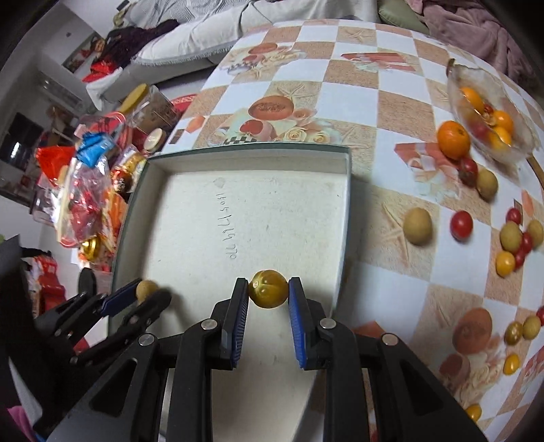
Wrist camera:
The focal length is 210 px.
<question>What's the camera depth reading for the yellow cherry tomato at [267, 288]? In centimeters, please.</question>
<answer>11.2 centimeters.</answer>
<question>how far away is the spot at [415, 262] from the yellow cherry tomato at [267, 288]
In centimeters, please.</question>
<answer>11.3 centimeters.</answer>
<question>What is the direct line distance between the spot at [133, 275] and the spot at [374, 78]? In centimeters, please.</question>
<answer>36.0 centimeters.</answer>
